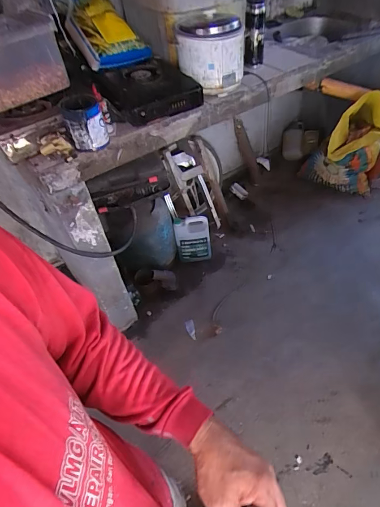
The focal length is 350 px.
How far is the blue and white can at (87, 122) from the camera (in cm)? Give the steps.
Edge pixels: (75, 94), (94, 151)
True span ≈ 17.1 cm
Apparent span = √((94 − 75)² + (151 − 94)²) = 60 px
Depth = focal length × true span / apparent span = 350 × 17.1 / 60 = 99.8 cm
